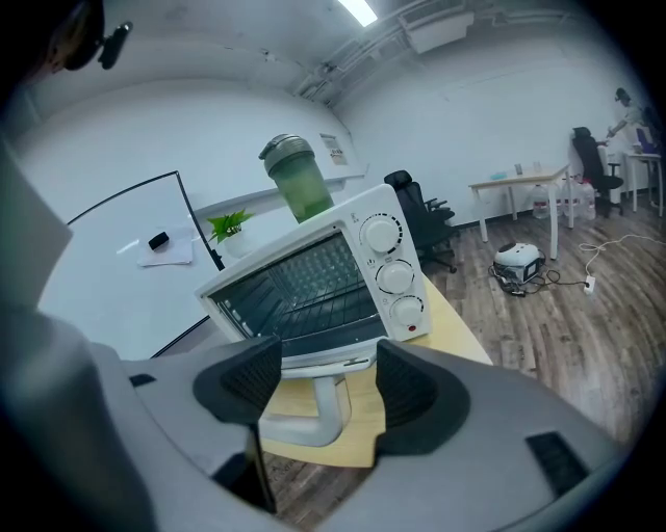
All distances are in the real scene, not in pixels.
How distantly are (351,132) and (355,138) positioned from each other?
15.7 centimetres

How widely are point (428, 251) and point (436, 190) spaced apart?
4.109 ft

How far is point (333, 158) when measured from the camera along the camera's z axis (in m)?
2.106

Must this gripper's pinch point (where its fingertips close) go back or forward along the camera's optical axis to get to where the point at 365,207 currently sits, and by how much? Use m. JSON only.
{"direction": "forward", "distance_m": 0.075}

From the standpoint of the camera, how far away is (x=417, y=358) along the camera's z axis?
57 mm

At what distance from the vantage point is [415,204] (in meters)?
1.805

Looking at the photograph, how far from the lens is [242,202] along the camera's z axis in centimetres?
123.8

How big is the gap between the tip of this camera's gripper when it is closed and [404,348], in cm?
5.8

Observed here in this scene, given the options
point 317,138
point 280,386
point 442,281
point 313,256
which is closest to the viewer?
point 280,386

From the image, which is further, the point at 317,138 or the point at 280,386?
the point at 317,138

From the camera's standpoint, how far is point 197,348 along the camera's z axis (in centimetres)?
80.5

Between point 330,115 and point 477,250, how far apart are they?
3.228 m

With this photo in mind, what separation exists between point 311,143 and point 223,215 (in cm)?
152.1

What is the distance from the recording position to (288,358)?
32.1 centimetres

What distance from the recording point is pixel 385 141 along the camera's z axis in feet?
7.443

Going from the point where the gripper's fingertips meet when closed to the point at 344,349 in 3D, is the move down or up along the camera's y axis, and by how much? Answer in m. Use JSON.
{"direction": "down", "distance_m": 0.122}

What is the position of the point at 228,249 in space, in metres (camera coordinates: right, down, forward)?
(-0.198, -0.021, 0.267)

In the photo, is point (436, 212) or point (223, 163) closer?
point (223, 163)

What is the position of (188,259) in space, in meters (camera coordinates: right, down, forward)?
(-0.802, -0.009, 0.696)

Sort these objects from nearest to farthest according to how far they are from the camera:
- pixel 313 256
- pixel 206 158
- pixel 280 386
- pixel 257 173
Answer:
pixel 280 386 < pixel 313 256 < pixel 206 158 < pixel 257 173

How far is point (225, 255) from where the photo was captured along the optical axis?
3.474 ft

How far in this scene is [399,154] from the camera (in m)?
2.255

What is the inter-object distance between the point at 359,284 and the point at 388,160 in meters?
2.820

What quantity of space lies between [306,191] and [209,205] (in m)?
1.136

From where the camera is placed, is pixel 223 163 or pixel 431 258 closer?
pixel 223 163

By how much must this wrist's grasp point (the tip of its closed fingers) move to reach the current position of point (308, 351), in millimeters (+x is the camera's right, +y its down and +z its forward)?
(-45, 144, 204)

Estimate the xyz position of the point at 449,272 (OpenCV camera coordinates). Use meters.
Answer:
(1.284, 0.132, 1.497)
